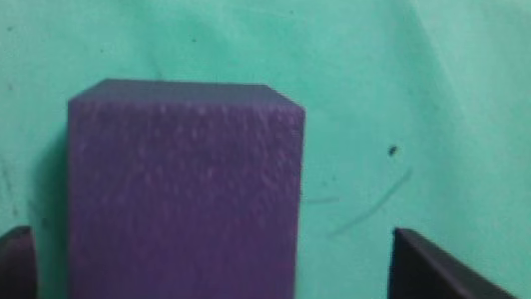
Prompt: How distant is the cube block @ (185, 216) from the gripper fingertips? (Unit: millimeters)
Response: Approximately 6 millimeters.

